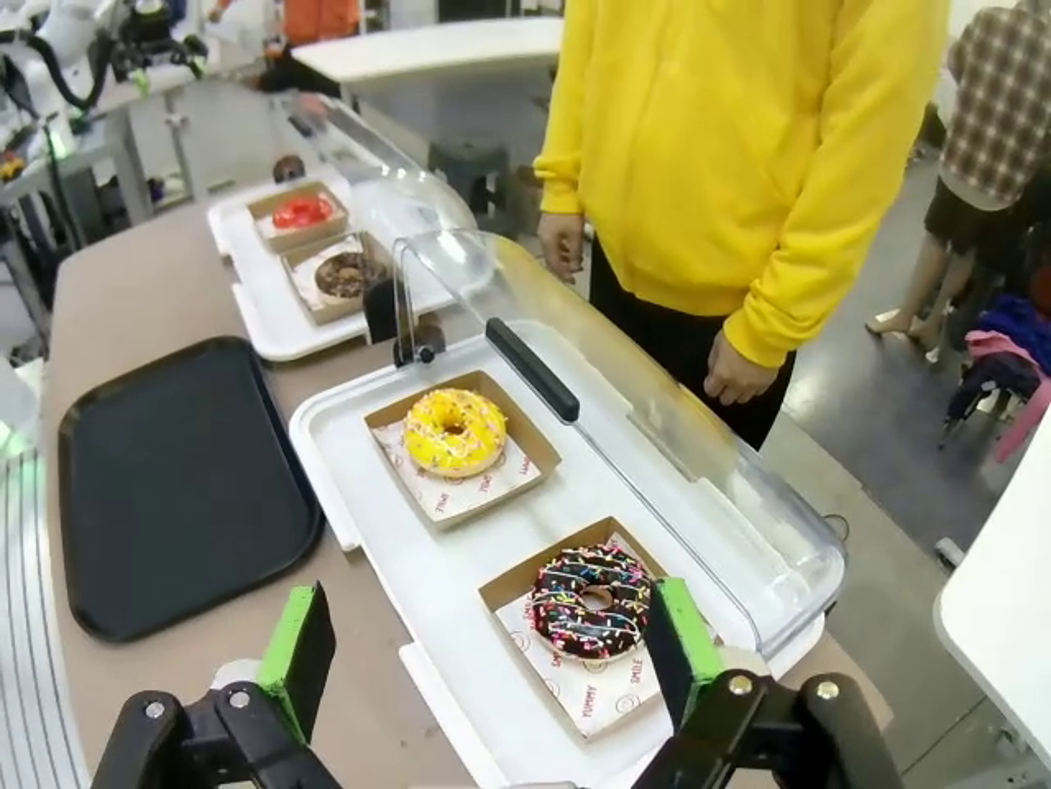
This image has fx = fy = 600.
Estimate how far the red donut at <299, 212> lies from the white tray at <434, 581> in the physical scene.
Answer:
63.0 centimetres
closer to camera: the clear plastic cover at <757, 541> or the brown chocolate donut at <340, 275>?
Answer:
That would be the clear plastic cover.
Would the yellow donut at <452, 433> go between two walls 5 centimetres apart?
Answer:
no
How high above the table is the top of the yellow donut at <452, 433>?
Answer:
Its top is 3.9 centimetres up.
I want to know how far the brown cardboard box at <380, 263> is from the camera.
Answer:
Maybe 72.2 centimetres.
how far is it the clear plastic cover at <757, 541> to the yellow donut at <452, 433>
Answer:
30.3 centimetres or so.
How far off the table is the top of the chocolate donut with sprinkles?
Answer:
It reaches 4.4 centimetres.
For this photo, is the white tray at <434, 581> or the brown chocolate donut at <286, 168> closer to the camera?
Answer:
Going with the white tray.
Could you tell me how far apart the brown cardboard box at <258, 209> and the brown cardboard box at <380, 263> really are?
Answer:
Somewhere around 31.4 centimetres.
